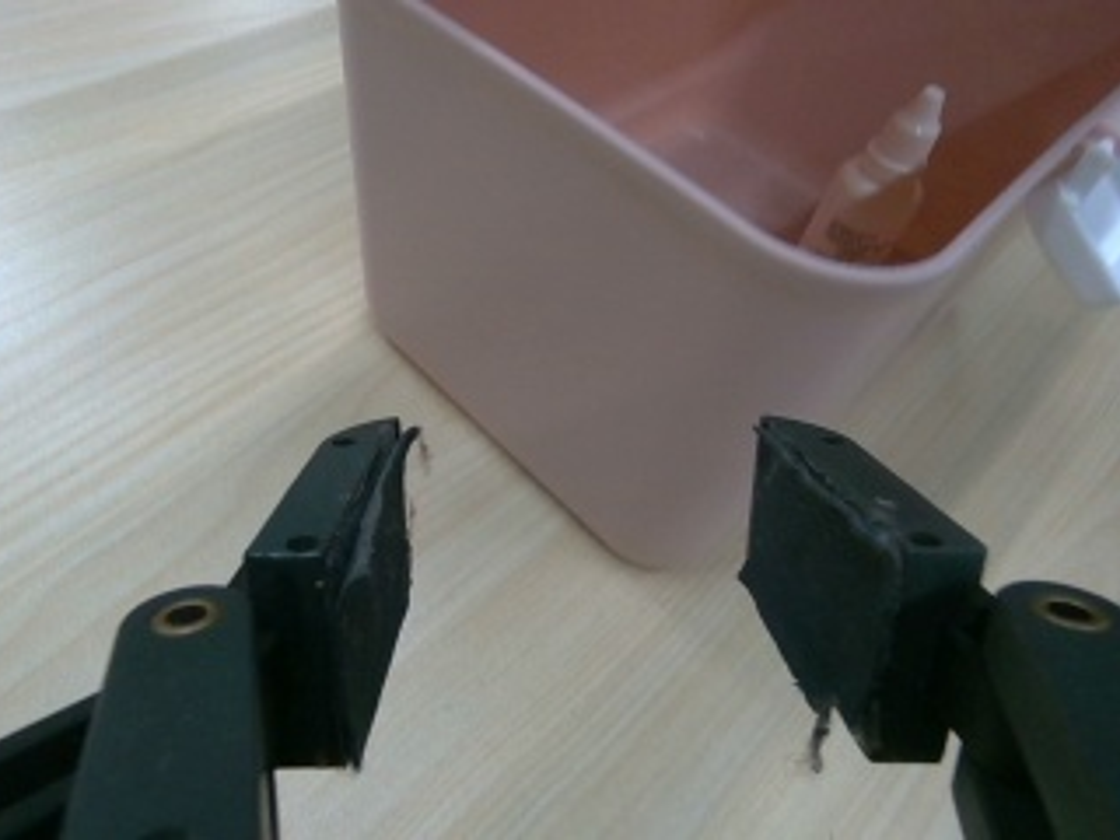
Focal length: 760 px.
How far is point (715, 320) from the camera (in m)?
0.14
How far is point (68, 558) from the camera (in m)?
0.21
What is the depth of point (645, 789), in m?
0.19
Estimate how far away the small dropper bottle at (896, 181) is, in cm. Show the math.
True size ≈ 2.6 cm
Opposite edges: (856, 158), (922, 197)
Size in pixels = sqrt((922 - 856)^2 + (197 - 158)^2) = 77 px
Distance = focal length * true size / size in pixels = 760 * 2.6 / 77 = 25.7 cm
